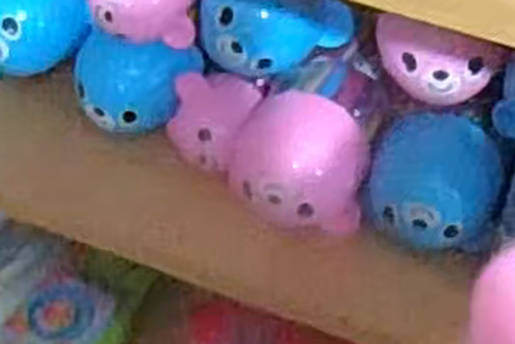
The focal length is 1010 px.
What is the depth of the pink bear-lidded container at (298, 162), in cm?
60.7
